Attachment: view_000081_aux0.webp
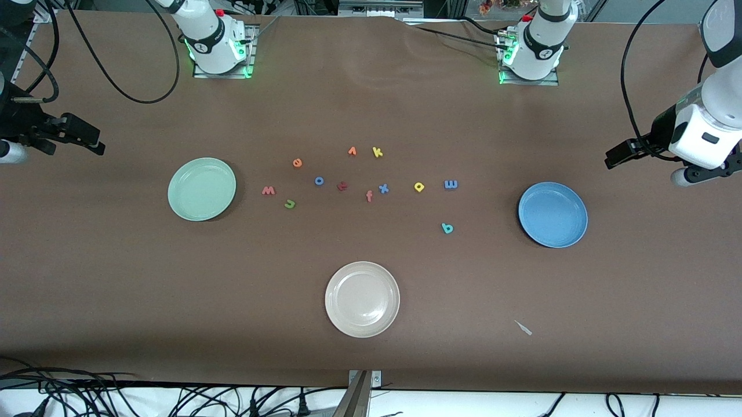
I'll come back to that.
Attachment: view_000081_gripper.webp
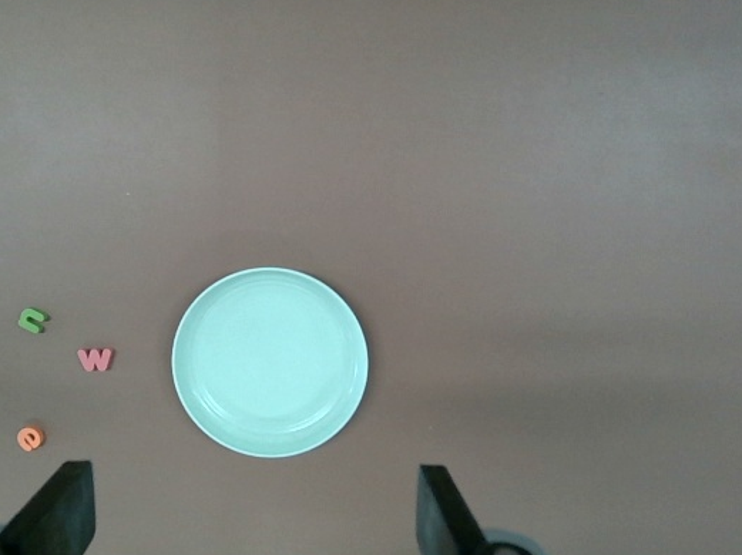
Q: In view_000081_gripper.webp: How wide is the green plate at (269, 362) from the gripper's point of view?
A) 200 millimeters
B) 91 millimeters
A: A
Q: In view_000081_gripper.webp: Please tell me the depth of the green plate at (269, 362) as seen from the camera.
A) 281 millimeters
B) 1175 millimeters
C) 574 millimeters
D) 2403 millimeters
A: C
